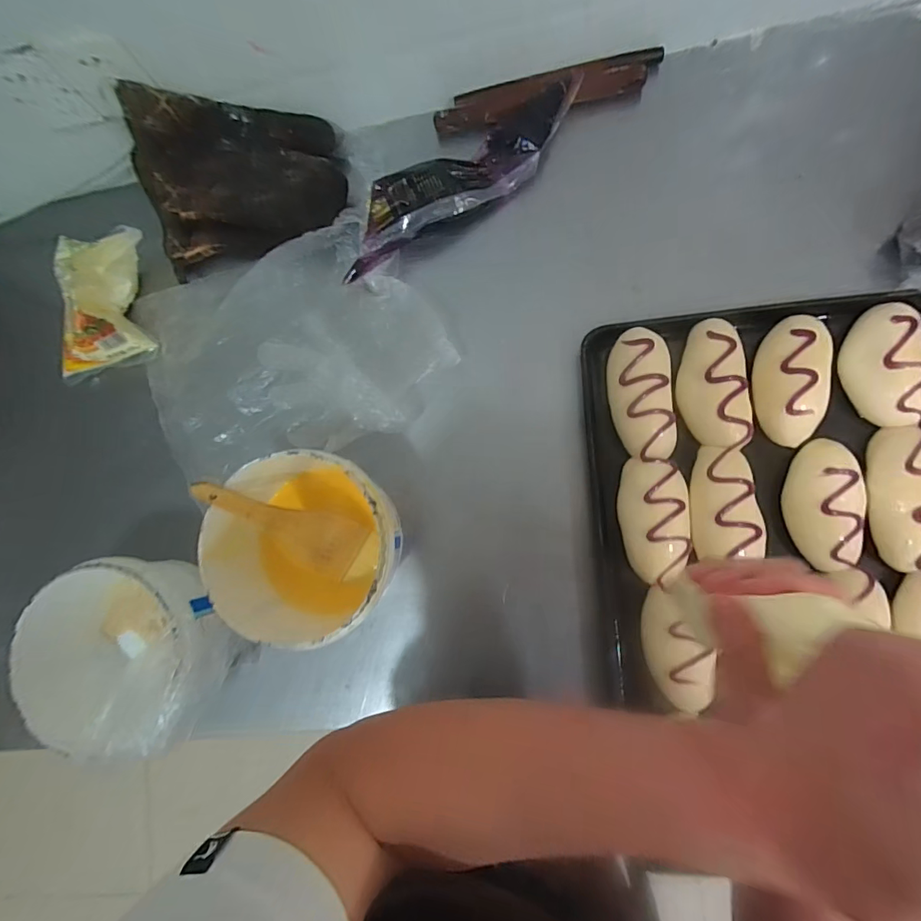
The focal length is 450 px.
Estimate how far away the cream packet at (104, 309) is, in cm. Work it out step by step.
Edge pixels: (63, 236), (81, 377)
Real size ≈ 19.4 cm
Apparent size = sqrt((81 - 63)^2 + (377 - 236)^2) = 142 px
Depth = focal length * real size / apparent size = 450 * 19.4 / 142 = 61.5 cm
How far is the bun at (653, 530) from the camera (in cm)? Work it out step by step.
Edge pixels: (648, 461), (655, 584)
Real size ≈ 14.2 cm
Apparent size = sqrt((655 - 648)^2 + (584 - 461)^2) = 123 px
Depth = focal length * real size / apparent size = 450 * 14.2 / 123 = 52.0 cm
